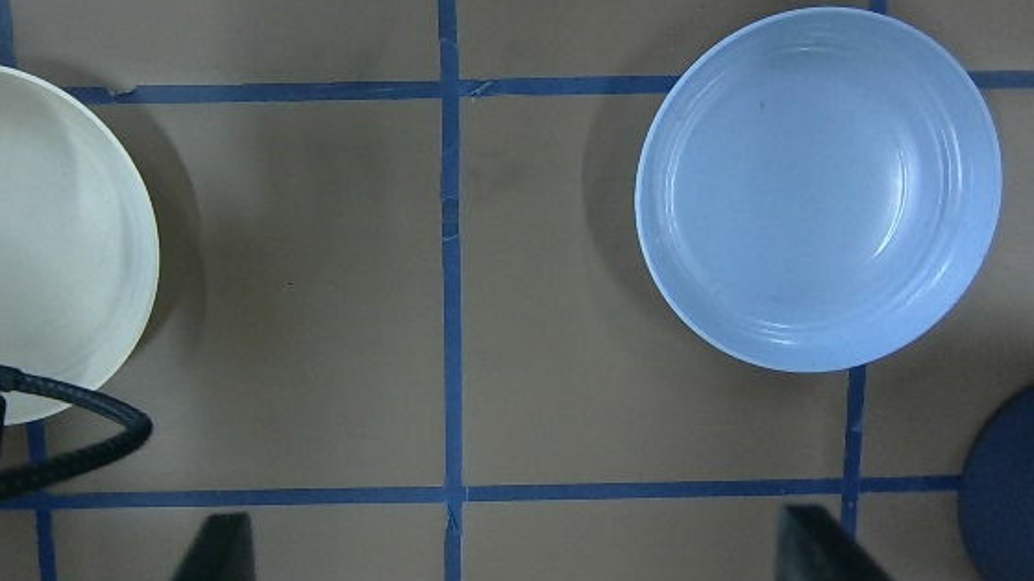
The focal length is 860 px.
need width of the blue plate at (818, 182)
(in centimeters) Number only. 19.9
Give me the depth of the white plate at (12, 200). (in centimeters) Number only. 48.7
